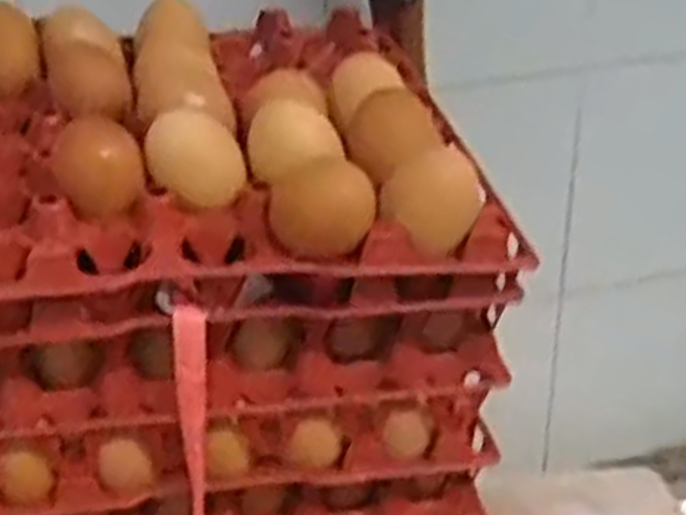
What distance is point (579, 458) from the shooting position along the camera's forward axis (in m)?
1.155

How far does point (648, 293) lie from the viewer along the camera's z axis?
1.012 meters

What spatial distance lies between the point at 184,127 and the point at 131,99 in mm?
95

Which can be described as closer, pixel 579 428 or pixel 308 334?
pixel 308 334

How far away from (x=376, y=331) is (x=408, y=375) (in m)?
0.033

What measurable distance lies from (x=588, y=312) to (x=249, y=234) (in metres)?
0.589

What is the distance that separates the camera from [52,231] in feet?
1.601

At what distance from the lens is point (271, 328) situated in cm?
53.1

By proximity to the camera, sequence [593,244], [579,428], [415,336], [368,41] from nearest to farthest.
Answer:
[415,336] → [368,41] → [593,244] → [579,428]

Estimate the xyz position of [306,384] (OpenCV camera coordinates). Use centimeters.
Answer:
(-1.8, 6.3, 54.2)

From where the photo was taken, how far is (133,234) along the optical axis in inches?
19.44

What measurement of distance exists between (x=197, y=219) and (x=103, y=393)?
0.321 feet

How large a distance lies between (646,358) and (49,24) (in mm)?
669

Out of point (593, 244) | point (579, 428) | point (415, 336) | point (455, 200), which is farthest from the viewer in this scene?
point (579, 428)

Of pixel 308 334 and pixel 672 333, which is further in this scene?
pixel 672 333

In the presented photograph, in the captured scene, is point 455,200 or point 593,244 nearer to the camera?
point 455,200

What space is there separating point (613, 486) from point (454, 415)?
355mm

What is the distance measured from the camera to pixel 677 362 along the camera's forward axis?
41.59 inches

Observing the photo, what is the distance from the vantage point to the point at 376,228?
489 mm

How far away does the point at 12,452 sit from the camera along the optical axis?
512 millimetres

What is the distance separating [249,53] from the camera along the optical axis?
689 millimetres

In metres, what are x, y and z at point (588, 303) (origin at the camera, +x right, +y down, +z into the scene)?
(0.226, 0.043, 1.020)

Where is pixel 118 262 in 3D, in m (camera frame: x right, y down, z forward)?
(-0.100, 0.002, 0.491)
